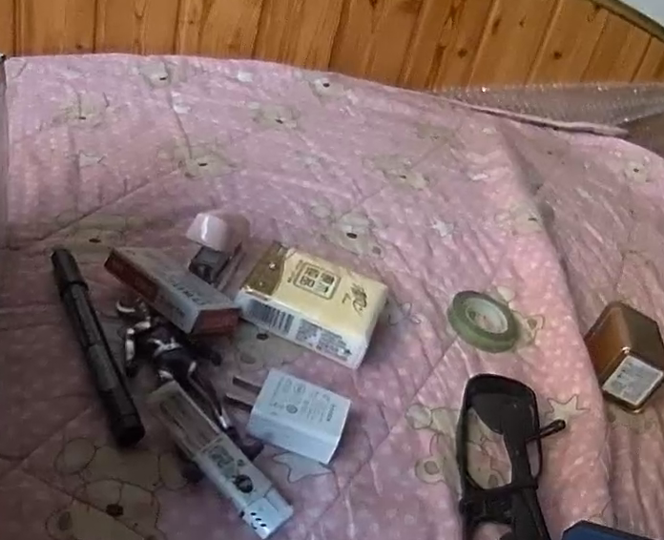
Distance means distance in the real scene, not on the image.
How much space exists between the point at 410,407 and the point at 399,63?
0.530 metres

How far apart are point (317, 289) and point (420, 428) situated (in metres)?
0.093

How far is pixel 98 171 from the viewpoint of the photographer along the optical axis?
1.347ft

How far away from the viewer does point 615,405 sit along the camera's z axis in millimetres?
367

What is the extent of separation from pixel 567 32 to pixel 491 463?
26.02 inches

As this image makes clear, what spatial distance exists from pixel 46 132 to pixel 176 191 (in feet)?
0.463

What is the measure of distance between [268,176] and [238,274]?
0.427 feet

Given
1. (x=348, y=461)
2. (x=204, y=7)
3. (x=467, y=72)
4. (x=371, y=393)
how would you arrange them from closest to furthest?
(x=348, y=461) → (x=371, y=393) → (x=204, y=7) → (x=467, y=72)

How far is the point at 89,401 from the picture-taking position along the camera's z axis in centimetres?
25.4

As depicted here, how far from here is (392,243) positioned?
43.4cm

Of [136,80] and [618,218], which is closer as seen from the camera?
[136,80]

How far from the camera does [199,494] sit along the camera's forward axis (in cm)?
23.4

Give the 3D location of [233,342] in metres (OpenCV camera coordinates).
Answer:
(-0.053, 0.039, 0.310)

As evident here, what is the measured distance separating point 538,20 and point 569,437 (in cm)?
60.3

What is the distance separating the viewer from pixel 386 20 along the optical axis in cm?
67.6

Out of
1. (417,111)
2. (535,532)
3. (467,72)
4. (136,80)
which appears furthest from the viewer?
(467,72)

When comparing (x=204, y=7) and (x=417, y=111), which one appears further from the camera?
(x=417, y=111)

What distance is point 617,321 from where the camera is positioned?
1.214ft

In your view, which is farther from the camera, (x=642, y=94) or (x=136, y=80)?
(x=642, y=94)

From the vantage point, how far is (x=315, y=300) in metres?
0.317

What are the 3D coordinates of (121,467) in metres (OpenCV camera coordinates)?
(-0.090, 0.084, 0.231)

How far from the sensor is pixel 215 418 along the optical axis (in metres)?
0.263

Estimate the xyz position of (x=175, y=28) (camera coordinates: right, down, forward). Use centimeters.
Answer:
(-16.2, -28.4, 62.1)
